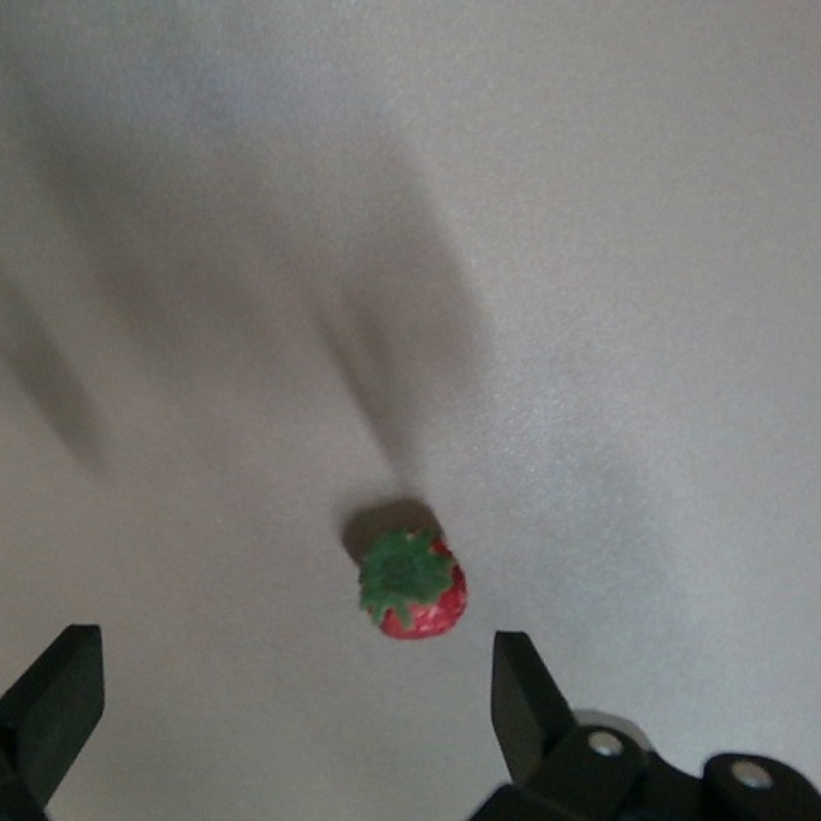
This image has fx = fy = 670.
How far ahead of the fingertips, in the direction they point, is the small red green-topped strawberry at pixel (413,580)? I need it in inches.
approximately 1.2 inches
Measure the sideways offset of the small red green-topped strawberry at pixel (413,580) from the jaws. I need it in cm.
right: 3.1 centimetres
